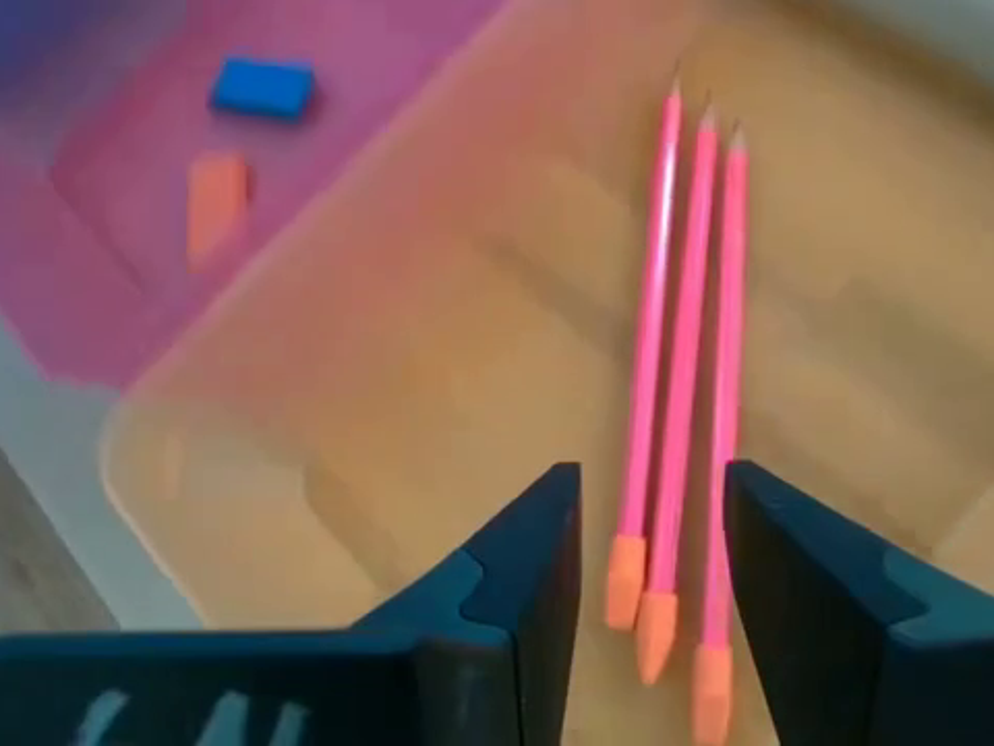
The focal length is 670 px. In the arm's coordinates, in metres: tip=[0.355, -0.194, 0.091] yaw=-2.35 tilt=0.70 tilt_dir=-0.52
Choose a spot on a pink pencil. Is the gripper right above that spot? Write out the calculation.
Pink pencil: pixel (659, 593)
Where the gripper would land: (701, 535)
Error right in the image ≈ -0.012 m
Error up in the image ≈ -0.016 m
Image right, in the arm's axes = (cos(yaw), sin(yaw)) = (cos(-2.35), sin(-2.35)) = (-0.703, -0.711)
Image up, in the arm's axes = (-sin(yaw), cos(yaw)) = (0.711, -0.703)
Move = error right * image right + error up * image up = -0.012 * (-0.703, -0.711) + (-0.016) * (0.711, -0.703) = (-0.003, 0.020) m
Goal = tip + move = (0.355, -0.194) + (-0.003, 0.020) = (0.352, -0.174) m
Distance to move = sqrt((-0.003)^2 + 0.020^2) = 0.02022 m
Lined up (within 0.02 m)? 0.02022 >= 0.02, so no
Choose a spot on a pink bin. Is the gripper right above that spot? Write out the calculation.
Pink bin: pixel (71, 123)
Where the gripper would land: (701, 535)
Error right in the image ≈ -0.270 m
Error up in the image ≈ 0.182 m
Image right, in the arm's axes = (cos(yaw), sin(yaw)) = (cos(-2.35), sin(-2.35)) = (-0.703, -0.711)
Image up, in the arm's axes = (-sin(yaw), cos(yaw)) = (0.711, -0.703)
Move = error right * image right + error up * image up = -0.270 * (-0.703, -0.711) + 0.182 * (0.711, -0.703) = (0.319, 0.064) m
Goal = tip + move = (0.355, -0.194) + (0.319, 0.064) = (0.674, -0.130) m
Distance to move = sqrt(0.319^2 + 0.064^2) = 0.325 m
Lined up (within 0.02 m)? 0.325 >= 0.02, so no
